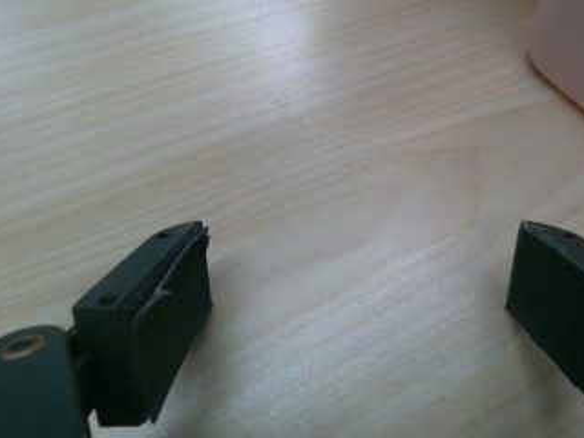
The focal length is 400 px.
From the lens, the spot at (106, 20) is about 165 mm away.
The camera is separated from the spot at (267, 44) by 154 mm.
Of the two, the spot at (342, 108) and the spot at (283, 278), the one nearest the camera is the spot at (283, 278).
